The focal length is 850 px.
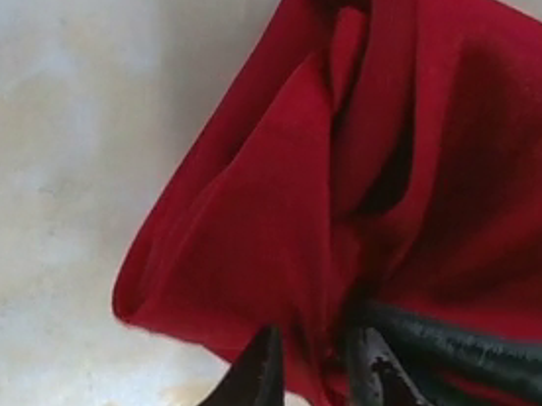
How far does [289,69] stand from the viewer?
156 mm

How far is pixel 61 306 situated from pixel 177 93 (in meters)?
0.046

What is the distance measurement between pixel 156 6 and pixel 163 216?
3.8 cm

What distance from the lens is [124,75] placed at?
0.154m

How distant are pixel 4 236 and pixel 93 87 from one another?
1.23 inches

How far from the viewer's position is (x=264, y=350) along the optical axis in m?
0.133

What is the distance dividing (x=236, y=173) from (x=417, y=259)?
0.145ft

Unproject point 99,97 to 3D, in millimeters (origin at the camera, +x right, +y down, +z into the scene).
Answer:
(-30, -19, 153)

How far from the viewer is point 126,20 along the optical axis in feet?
0.496

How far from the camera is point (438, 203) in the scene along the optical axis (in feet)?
0.548

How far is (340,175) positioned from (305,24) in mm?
28

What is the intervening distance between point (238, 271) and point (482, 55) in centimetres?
6.2

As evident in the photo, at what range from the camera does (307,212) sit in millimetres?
151

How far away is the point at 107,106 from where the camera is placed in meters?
0.154

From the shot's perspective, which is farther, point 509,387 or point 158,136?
point 158,136

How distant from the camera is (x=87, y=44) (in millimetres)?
151

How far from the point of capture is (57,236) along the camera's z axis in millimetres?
158

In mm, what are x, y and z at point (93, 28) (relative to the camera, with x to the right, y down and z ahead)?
(-31, -30, 150)

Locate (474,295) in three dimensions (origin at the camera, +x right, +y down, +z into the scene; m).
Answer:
(0.042, 0.019, 0.173)
